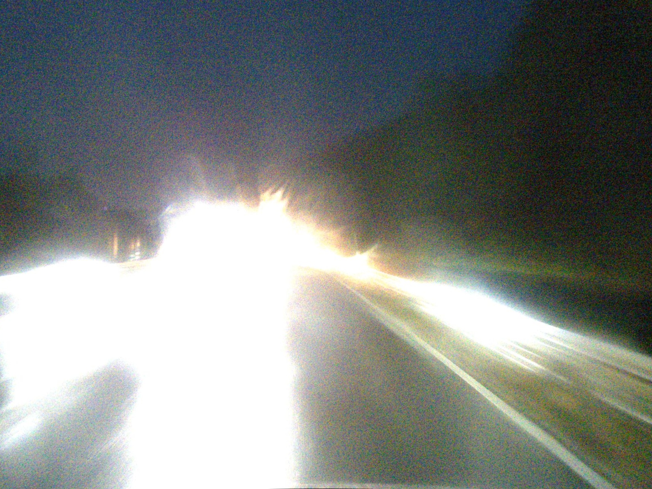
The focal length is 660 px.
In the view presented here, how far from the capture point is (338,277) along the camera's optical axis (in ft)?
100

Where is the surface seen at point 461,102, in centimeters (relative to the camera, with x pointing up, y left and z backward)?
(990, -990, -4819)

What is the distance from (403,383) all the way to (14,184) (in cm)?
1229

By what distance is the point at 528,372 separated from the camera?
744cm

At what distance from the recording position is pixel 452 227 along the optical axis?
29.3 meters

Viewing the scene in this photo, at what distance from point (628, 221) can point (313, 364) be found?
9189mm

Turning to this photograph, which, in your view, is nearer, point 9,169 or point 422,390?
point 422,390

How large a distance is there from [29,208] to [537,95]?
19.4 meters

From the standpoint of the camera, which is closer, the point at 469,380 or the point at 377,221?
the point at 469,380

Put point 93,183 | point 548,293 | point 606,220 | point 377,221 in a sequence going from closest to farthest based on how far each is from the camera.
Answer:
1. point 548,293
2. point 606,220
3. point 93,183
4. point 377,221

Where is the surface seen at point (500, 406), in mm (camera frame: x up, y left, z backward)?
(-1521, -1719, -6503)

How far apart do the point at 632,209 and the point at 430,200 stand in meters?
15.9

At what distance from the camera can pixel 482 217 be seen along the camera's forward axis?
26.0 m

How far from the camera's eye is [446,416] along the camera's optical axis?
6.23 metres

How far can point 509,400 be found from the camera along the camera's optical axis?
6.64 meters

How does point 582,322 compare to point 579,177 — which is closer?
point 582,322

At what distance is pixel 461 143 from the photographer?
3042 cm

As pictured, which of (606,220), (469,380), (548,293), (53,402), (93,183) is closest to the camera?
(53,402)

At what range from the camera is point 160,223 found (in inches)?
1433

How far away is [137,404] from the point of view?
6282 mm

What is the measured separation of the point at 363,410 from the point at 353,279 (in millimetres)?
20173

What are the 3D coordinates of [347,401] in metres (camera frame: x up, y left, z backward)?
(-1.51, -0.22, -6.63)

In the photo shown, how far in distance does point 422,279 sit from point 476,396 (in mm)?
14661
